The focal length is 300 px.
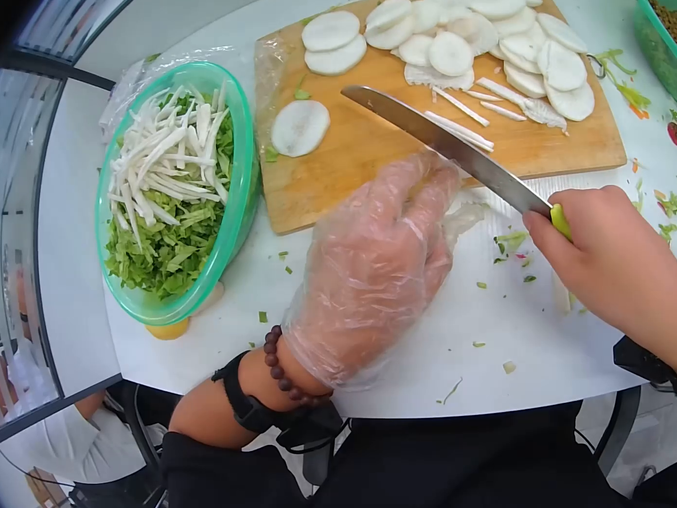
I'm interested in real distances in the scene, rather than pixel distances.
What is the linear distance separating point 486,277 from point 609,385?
17.6 cm

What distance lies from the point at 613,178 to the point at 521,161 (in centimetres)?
10.3

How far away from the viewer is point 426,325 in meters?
0.230

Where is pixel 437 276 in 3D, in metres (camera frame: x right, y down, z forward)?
(0.065, 0.015, 0.188)

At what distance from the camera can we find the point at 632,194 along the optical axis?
0.546 feet

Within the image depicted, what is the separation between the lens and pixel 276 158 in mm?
247

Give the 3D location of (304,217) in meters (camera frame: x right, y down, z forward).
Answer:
(-0.028, -0.029, 0.241)

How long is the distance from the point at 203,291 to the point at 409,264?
0.147 m

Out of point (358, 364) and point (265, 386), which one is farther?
point (265, 386)

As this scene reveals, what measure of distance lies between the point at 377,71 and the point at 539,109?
136mm

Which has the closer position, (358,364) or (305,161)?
(358,364)

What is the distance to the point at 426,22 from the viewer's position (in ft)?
0.608

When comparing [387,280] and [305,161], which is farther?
[305,161]

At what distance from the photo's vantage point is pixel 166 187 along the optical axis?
0.196 metres

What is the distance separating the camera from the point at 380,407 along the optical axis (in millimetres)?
244

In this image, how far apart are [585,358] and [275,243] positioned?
0.986ft

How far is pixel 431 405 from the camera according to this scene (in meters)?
0.231

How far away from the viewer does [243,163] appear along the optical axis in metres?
0.189

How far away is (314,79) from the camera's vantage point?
0.772ft

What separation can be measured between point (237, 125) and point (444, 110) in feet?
0.500

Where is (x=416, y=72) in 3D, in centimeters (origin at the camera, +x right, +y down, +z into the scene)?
(5.4, -15.0, 20.6)
